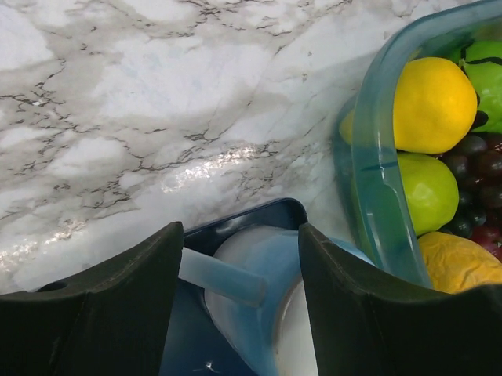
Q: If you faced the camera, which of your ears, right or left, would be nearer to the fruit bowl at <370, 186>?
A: Left
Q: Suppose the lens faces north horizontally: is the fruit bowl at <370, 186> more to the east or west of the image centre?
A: East
